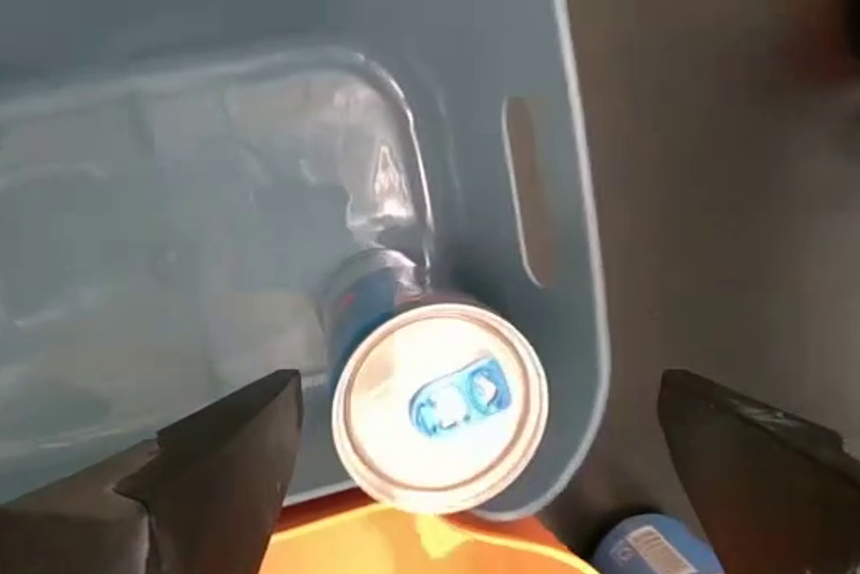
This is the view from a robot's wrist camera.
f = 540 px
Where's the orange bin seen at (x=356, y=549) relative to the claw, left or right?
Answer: Left
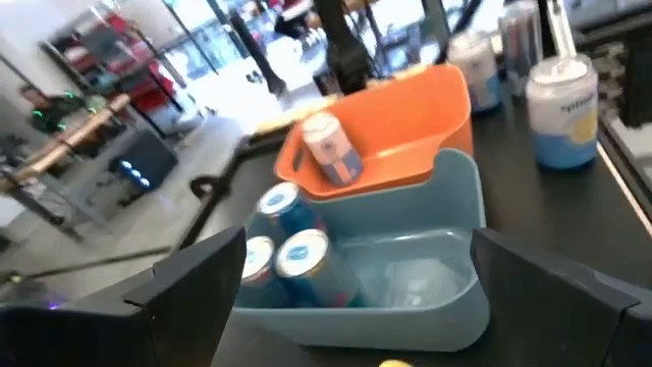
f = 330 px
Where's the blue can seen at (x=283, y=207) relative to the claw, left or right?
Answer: Left
